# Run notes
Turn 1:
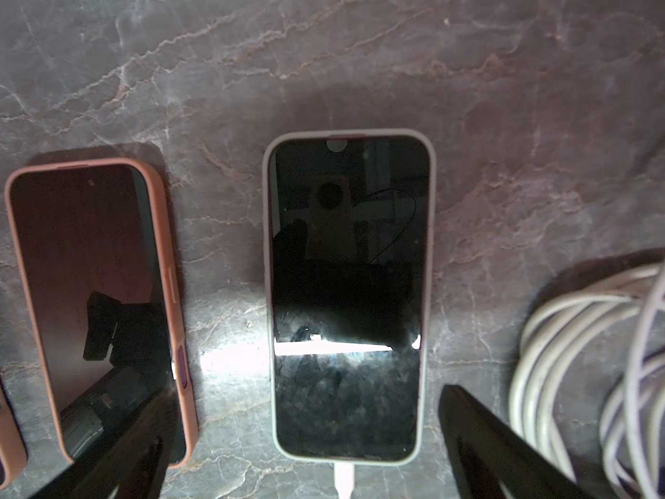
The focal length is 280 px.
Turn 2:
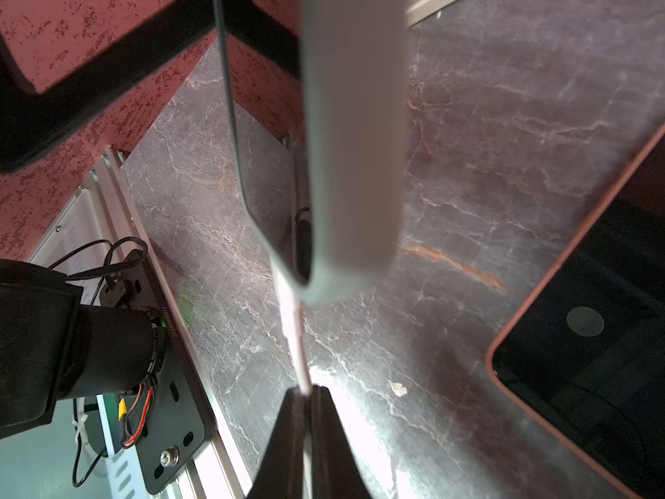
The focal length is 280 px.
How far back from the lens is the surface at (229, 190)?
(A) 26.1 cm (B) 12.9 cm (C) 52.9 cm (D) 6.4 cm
A
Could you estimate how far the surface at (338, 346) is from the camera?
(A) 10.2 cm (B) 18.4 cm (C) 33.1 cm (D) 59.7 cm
B
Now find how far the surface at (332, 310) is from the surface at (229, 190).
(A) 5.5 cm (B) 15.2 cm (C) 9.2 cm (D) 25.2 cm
B
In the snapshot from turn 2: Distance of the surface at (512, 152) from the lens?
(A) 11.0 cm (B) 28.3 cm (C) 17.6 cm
C
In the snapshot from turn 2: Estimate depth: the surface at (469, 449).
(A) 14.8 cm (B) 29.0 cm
A
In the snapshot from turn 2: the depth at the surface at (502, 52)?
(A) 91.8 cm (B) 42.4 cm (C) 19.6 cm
C
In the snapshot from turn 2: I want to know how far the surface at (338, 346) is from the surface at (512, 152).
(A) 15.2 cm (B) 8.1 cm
A
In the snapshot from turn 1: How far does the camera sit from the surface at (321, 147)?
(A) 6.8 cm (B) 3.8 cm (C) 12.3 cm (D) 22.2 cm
C
